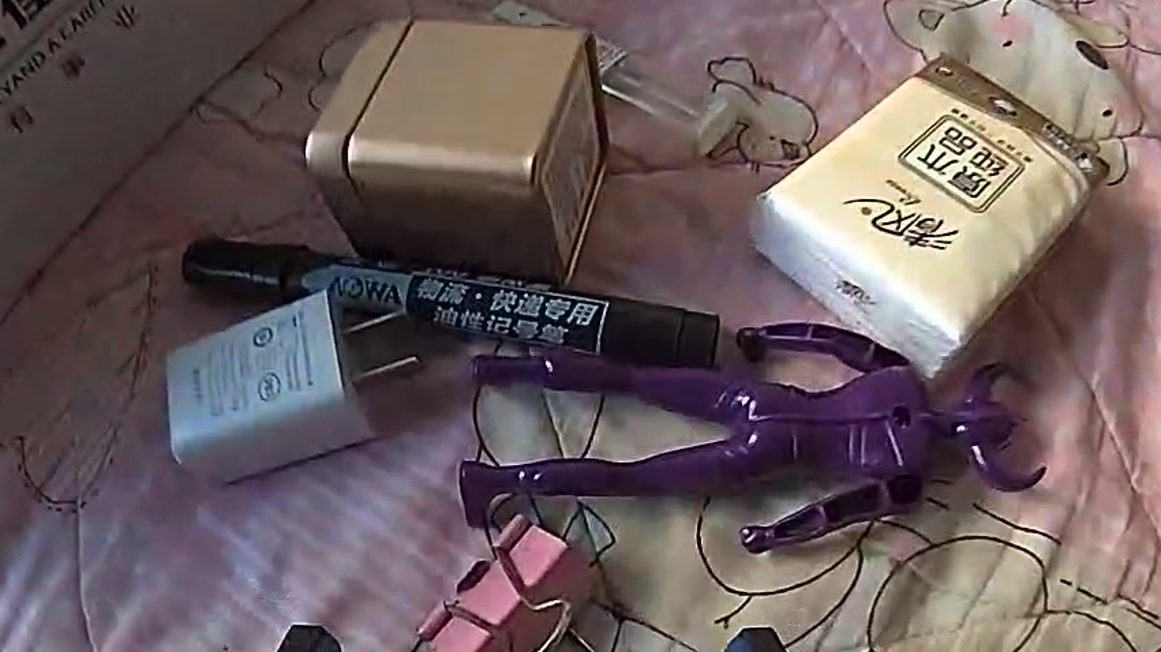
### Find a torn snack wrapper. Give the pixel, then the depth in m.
Not in view

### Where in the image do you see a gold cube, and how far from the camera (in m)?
464,138, 0.157 meters

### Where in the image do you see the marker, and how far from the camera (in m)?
450,302, 0.182 meters

